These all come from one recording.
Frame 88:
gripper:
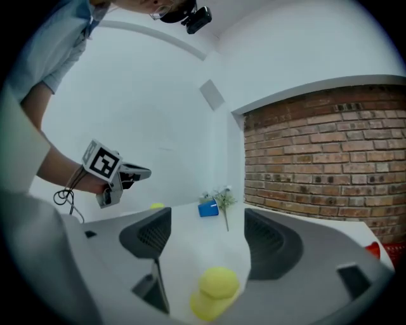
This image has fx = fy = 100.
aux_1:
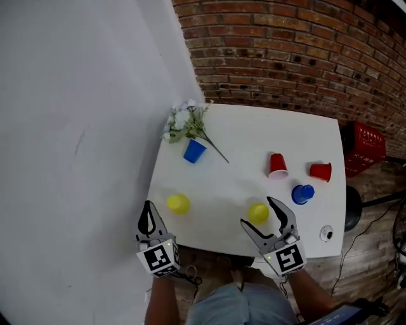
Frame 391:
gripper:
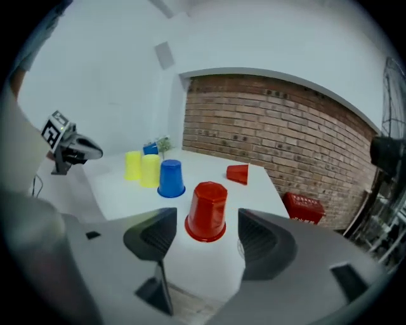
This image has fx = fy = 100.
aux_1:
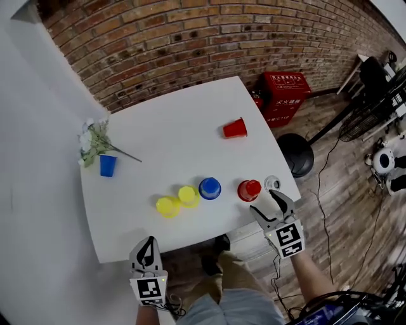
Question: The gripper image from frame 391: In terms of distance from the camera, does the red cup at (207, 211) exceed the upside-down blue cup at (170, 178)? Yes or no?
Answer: no

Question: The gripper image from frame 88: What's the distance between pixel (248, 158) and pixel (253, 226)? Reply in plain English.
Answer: ~73.5 centimeters

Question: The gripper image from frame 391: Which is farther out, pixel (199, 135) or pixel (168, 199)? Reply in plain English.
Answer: Pixel (199, 135), it's more distant.

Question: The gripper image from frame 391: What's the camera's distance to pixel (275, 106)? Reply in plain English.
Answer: It's 59.0 centimeters away.

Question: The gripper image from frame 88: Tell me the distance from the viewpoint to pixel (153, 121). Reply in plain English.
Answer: I'd say 51.2 centimeters.

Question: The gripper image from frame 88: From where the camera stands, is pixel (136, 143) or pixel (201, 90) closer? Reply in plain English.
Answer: That's pixel (136, 143).

